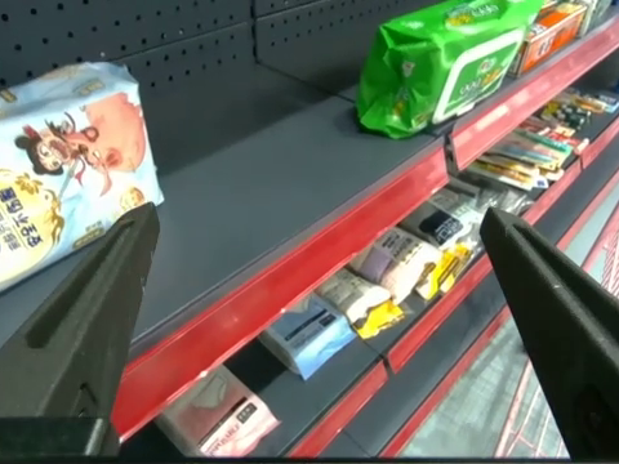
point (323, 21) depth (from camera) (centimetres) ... 67.3
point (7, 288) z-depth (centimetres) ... 28.8
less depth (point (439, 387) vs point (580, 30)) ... point (580, 30)
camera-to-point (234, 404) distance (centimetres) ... 61.9
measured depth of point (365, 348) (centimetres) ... 74.2
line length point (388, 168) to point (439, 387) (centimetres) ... 87.7
